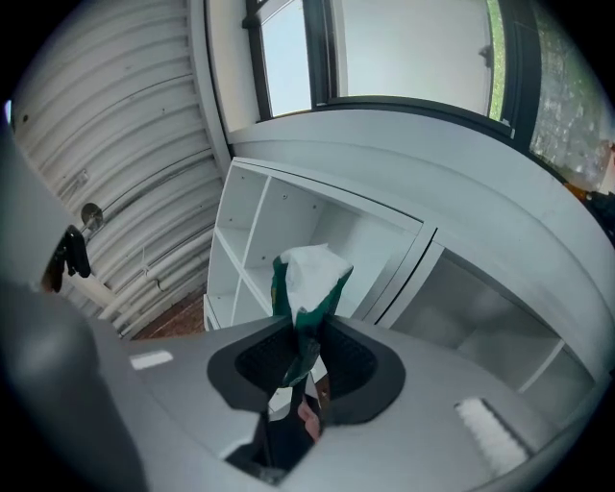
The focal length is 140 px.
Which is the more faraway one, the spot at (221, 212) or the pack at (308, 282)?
spot at (221, 212)
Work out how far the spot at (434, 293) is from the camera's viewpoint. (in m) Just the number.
0.276
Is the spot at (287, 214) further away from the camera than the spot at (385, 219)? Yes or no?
Yes.
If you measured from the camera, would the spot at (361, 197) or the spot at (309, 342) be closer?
spot at (309, 342)
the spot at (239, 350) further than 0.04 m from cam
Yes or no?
Yes.
